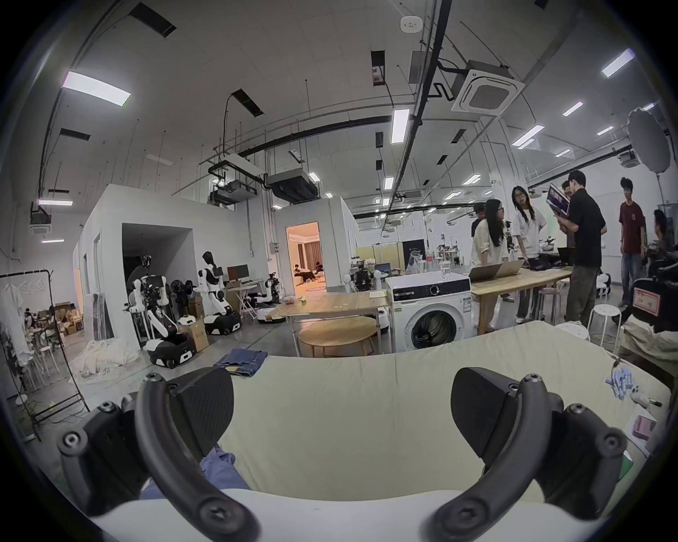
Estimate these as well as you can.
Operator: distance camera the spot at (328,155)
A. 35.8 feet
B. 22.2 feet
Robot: B.
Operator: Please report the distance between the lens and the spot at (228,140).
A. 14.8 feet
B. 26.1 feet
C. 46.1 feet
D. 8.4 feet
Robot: A.
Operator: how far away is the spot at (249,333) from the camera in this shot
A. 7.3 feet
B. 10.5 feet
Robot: B.
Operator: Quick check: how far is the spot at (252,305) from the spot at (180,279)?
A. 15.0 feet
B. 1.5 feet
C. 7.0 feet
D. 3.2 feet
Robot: C.
